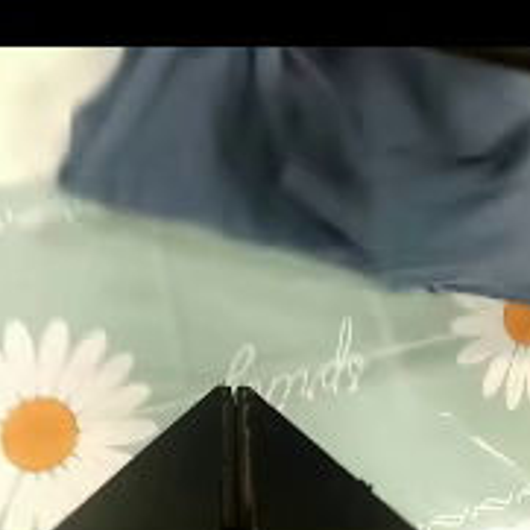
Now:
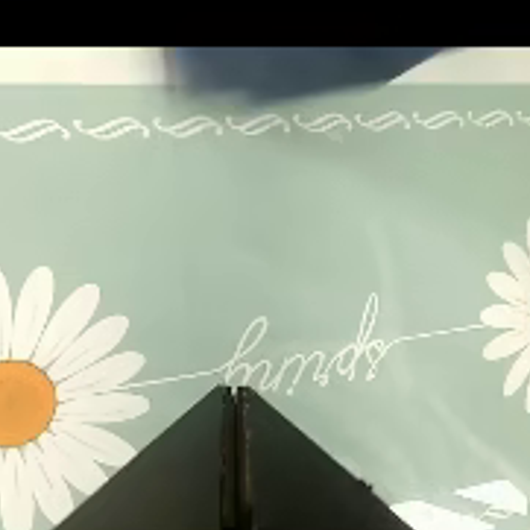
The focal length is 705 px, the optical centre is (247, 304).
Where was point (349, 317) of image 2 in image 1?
[327, 338]
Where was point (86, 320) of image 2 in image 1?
[97, 359]
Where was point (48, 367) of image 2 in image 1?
[69, 401]
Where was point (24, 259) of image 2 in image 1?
[42, 314]
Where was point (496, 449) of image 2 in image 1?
[483, 446]
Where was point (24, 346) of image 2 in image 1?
[48, 386]
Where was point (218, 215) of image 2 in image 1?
[200, 262]
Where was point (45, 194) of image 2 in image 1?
[54, 260]
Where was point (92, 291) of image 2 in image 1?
[100, 334]
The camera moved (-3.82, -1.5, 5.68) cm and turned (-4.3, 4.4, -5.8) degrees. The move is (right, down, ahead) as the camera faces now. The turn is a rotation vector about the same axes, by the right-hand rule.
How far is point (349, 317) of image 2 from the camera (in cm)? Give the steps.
In image 1: (327, 338)
Lens distortion: small
Without the rotation = (327, 338) rotated by (4.3, -4.4, 5.8) degrees = (271, 290)
Disparity in x = 271 − 349 = -78 px
Pixels from centre = 271 − 247 = 24 px
Depth = (focal length × move right − pixels from centre × move ahead) ÷ disparity = (705 × (-3.82) − 24 × 5.68) ÷ (-78) = (-2693.1 − 136.32) ÷ (-78) = -2829.42 ÷ (-78) = 36.3 cm
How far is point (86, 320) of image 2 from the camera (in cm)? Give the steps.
In image 1: (97, 359)
Lens distortion: small
Without the rotation = (97, 359) rotated by (4.3, -4.4, 5.8) degrees = (38, 288)
Disparity in x = 38 − 86 = -48 px
Pixels from centre = 38 − 247 = -209 px
Depth = (focal length × move right − pixels from centre × move ahead) ÷ disparity = (705 × (-3.82) − (-209) × 5.68) ÷ (-48) = (-2693.1 − (-1187.12)) ÷ (-48) = -1505.98 ÷ (-48) = 31.4 cm
